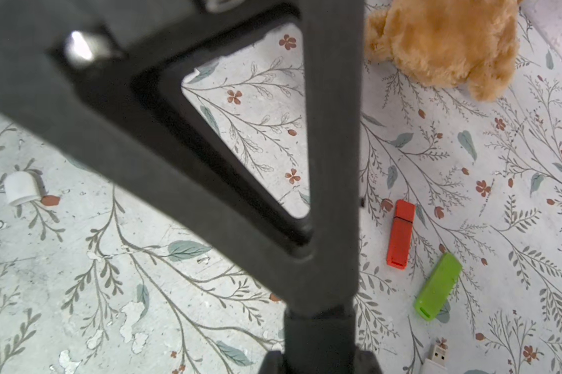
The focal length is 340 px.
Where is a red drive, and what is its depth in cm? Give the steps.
Location: (399, 247)
Opposite edges: (396, 267), (406, 201)
Apparent size = √((406 - 396)² + (267 - 201)²) = 67 px
Real size ≈ 5.5 cm
Depth = focal length × real size / apparent size = 340 × 5.5 / 67 = 27.9 cm
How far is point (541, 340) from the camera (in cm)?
30.6
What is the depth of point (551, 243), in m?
0.34
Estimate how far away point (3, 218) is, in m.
0.22
